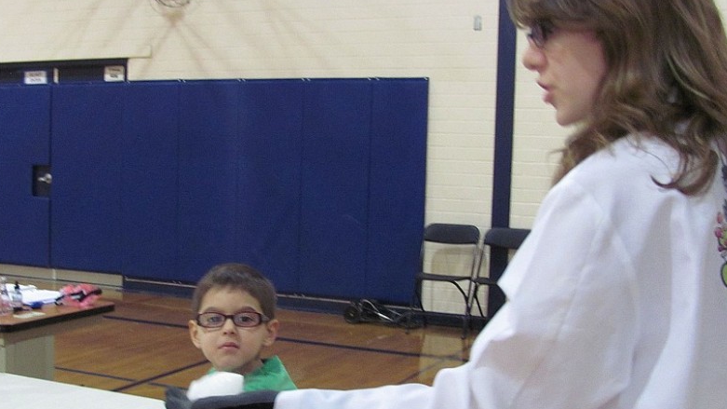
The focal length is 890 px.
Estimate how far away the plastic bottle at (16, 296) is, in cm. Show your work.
Edge pixels: (15, 281), (19, 310)
Actual size ≈ 13.0 cm
Size in pixels = √((19 − 15)² + (310 − 281)²) = 29 px
Depth = focal length × actual size / size in pixels = 890 × 13.0 / 29 = 399.0 cm
